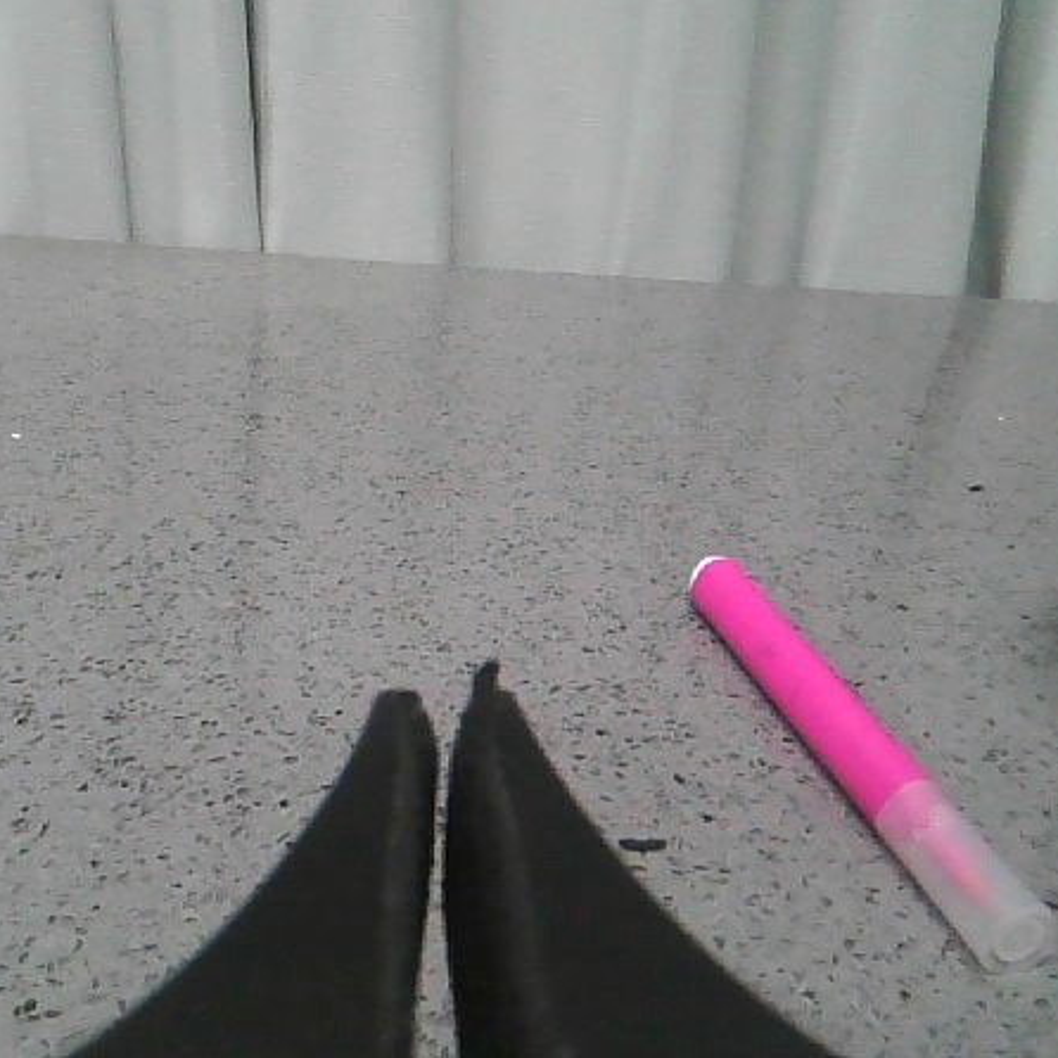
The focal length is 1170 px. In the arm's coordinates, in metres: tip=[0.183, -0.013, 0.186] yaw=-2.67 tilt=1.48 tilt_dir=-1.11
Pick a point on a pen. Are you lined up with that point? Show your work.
Pen: at (999, 916)
Where the gripper would land, going straight down: below the picture
Offset right in the picture ≈ 0.105 m
Offset up in the picture ≈ 0.061 m
Picture right, in the arm's axes = (cos(yaw), sin(yaw)) = (cos(-2.67), sin(-2.67)) = (-0.891, -0.454)
Picture up, in the arm's axes = (-sin(yaw), cos(yaw)) = (0.454, -0.891)
Move = offset right × picture right + offset up × picture up = 0.105 × (-0.891, -0.454) + 0.061 × (0.454, -0.891) = (-0.066, -0.102) m
New position = tip + move = (0.183, -0.013) + (-0.066, -0.102) = (0.117, -0.115) m
Distance to move = √((-0.066)² + (-0.102)²) = 0.121 m
Lined up (within 0.02 m)? 0.121 ≥ 0.02, so no
